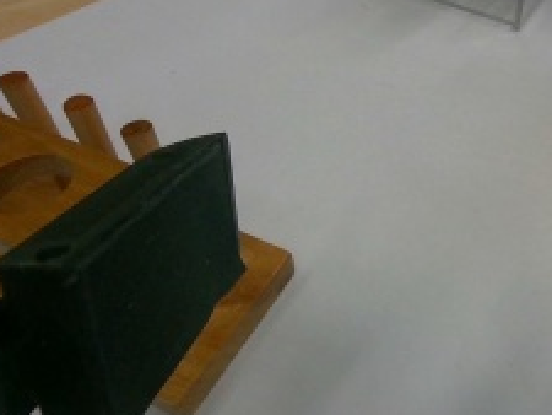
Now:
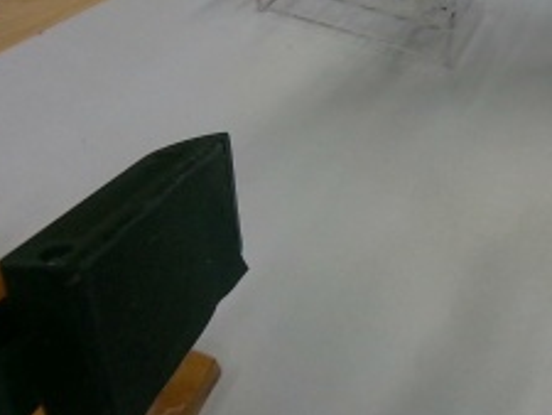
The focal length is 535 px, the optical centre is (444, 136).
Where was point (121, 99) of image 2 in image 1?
[208, 40]
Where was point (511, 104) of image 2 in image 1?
out of view
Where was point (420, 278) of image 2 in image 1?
[488, 208]
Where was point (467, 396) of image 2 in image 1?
[534, 314]
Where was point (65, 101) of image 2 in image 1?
[158, 40]
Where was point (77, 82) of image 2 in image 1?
[169, 25]
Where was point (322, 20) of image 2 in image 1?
out of view
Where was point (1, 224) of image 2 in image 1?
hidden
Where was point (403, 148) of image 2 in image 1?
[472, 96]
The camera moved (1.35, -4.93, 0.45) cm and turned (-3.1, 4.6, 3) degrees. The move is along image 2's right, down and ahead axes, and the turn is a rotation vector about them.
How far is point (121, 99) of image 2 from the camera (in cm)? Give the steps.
Same point in image 1: (208, 40)
Lens distortion: small
Corrected for the turn = (208, 40) rotated by (3.1, -4.6, -3) degrees = (146, 20)
Parallax in y = 20 − 99 = -79 px
Pixels from centre = 20 − 136 = -116 px
Depth = (focal length × move down − pixels from centre × move ahead) ÷ parallax = (535 × (-4.93) − (-116) × 0.45) ÷ (-79) = (-2637.55 − (-52.2)) ÷ (-79) = -2585.35 ÷ (-79) = 32.7 cm
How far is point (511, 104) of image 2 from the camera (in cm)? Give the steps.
Same point in image 1: out of view, so can't triangulate
Estimated depth ≈ 35.3 cm
